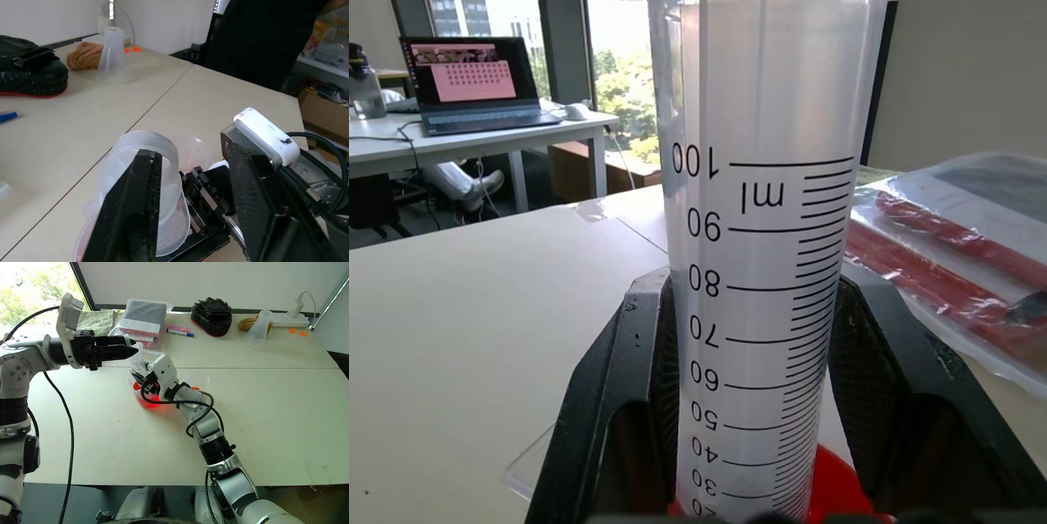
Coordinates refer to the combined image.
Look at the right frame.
- is pixel [458, 96] further away than 80 cm from cam
= yes
- please estimate depth for pixel [773, 423]
[centimeters] Digits only.
= 8.4
- Pixel [899, 237] vs pixel [709, 188]: is the first one nearer the camera?
= no
